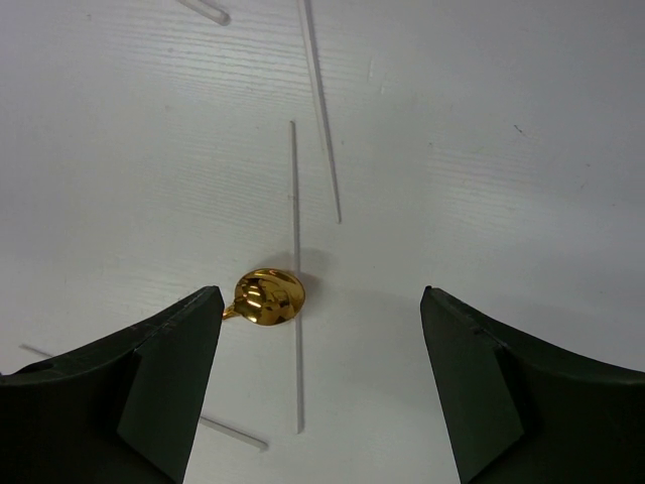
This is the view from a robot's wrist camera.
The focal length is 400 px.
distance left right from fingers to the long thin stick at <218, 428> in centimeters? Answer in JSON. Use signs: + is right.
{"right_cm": -8.2}
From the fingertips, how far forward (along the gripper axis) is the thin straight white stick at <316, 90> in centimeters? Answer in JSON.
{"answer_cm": 15.9}
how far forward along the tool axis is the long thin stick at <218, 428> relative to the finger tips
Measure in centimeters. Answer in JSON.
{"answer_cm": 1.3}
